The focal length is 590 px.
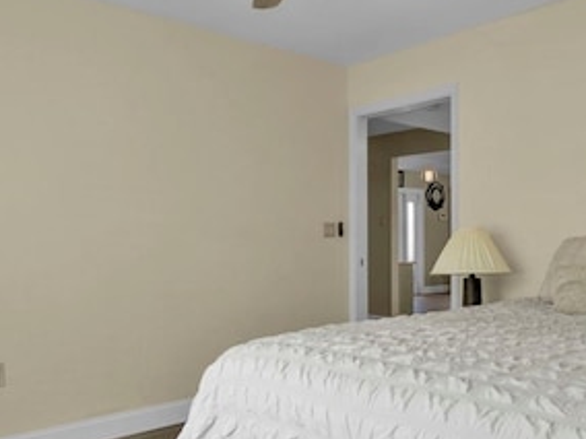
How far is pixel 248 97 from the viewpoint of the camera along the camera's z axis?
4.16 meters

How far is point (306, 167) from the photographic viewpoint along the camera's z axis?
4.45 meters

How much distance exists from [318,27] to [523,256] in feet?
6.41

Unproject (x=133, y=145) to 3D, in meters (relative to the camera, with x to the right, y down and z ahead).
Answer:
(-0.94, -0.44, 3.67)

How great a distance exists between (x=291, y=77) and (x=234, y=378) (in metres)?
3.01

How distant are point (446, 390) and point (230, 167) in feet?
9.71

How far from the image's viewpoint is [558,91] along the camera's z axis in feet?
10.8

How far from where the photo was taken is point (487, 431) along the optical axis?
114cm

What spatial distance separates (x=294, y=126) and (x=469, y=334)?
2734 millimetres

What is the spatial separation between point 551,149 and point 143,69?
8.20 feet

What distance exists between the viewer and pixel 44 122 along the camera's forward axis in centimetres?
338

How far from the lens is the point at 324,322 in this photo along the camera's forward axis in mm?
4512

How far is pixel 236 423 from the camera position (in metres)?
1.76

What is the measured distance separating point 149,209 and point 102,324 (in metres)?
0.73

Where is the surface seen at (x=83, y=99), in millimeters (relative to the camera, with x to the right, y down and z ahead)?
(-1163, -677, 3503)

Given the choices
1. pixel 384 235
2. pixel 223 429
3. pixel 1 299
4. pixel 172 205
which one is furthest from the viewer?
pixel 384 235

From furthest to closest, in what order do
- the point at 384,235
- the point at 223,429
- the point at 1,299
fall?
1. the point at 384,235
2. the point at 1,299
3. the point at 223,429

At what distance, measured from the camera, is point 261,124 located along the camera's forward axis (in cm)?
421

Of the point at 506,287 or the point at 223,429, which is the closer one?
the point at 223,429

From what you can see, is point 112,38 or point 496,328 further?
point 112,38

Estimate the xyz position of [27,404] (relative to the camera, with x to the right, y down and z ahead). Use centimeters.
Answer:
(-138, 98, 328)

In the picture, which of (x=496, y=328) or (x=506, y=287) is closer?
(x=496, y=328)

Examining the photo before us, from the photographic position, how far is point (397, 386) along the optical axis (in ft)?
4.53
